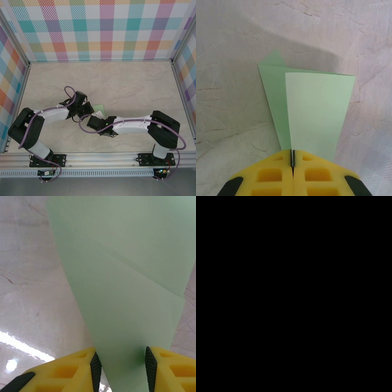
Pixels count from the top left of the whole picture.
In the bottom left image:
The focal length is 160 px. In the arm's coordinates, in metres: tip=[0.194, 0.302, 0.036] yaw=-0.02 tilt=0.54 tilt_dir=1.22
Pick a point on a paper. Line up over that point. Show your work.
Paper: pixel (127, 290)
Spot straight below the gripper: (117, 345)
Gap right in the picture ≈ 0.008 m
Gap up in the picture ≈ 0.040 m
Picture right, in the arm's axes = (cos(yaw), sin(yaw)) = (cos(-0.02), sin(-0.02)) = (1.000, -0.020)
Picture up, in the arm's axes = (-sin(yaw), cos(yaw)) = (0.020, 1.000)
Move = gap right * picture right + gap up * picture up = 0.008 * (1.000, -0.020) + 0.040 * (0.020, 1.000) = (0.009, 0.040) m
Goal = tip + move = (0.194, 0.302) + (0.009, 0.040) = (0.203, 0.342) m
Distance to move = sqrt(0.009^2 + 0.040^2) = 0.041 m
Lined up before the move (within 0.02 m)? 0.041 >= 0.02, so no
